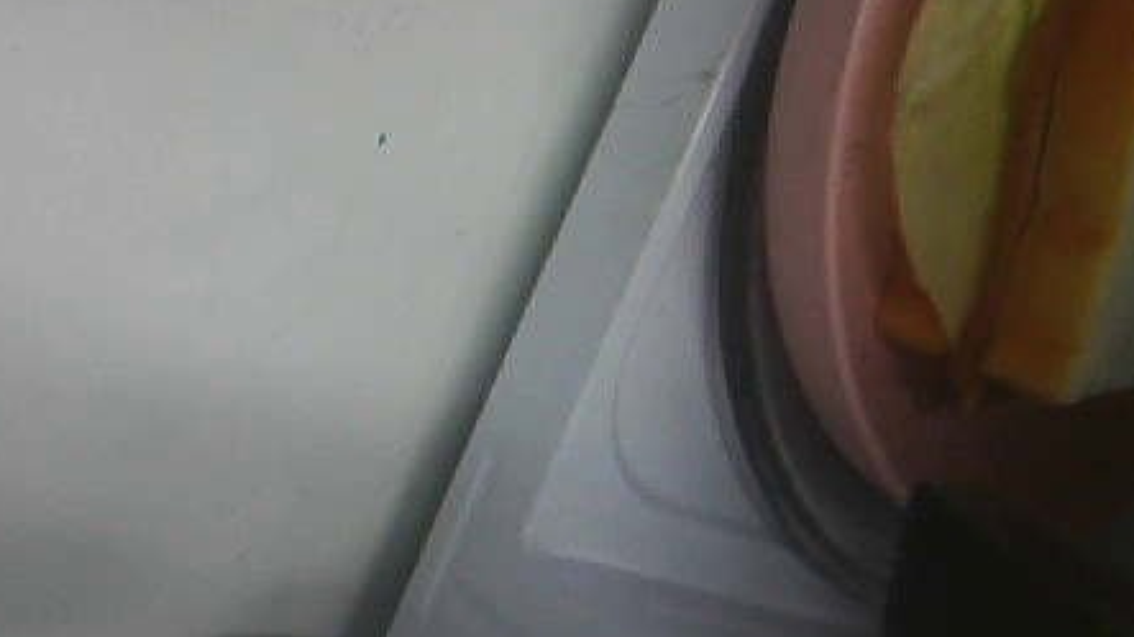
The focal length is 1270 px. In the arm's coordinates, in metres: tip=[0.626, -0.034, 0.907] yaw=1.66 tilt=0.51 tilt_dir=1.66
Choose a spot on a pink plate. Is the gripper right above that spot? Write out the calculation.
Pink plate: pixel (1066, 464)
Going straight down, the gripper lands at: (3, 155)
Gap right in the picture: about 0.237 m
Gap up in the picture: about -0.092 m
Picture right, in the arm's axes = (cos(yaw), sin(yaw)) = (cos(1.66), sin(1.66)) = (-0.089, 0.996)
Picture up, in the arm's axes = (-sin(yaw), cos(yaw)) = (-0.996, -0.089)
Move = gap right * picture right + gap up * picture up = 0.237 * (-0.089, 0.996) + (-0.092) * (-0.996, -0.089) = (0.071, 0.244) m
Target = tip + move = (0.626, -0.034) + (0.071, 0.244) = (0.697, 0.210) m
Distance to move = sqrt(0.071^2 + 0.244^2) = 0.254 m
Lined up (within 0.02 m)? 0.254 >= 0.02, so no
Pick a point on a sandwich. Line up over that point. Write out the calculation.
Sandwich: pixel (1066, 78)
Going straight down, the gripper lands at: (3, 155)
Gap right in the picture: about 0.207 m
Gap up in the picture: about 0.010 m
Picture right, in the arm's axes = (cos(yaw), sin(yaw)) = (cos(1.66), sin(1.66)) = (-0.089, 0.996)
Picture up, in the arm's axes = (-sin(yaw), cos(yaw)) = (-0.996, -0.089)
Move = gap right * picture right + gap up * picture up = 0.207 * (-0.089, 0.996) + 0.010 * (-0.996, -0.089) = (-0.028, 0.205) m
Target = tip + move = (0.626, -0.034) + (-0.028, 0.205) = (0.598, 0.171) m
Distance to move = sqrt((-0.028)^2 + 0.205^2) = 0.207 m
Already lined up (within 0.02 m)? 0.207 >= 0.02, so no
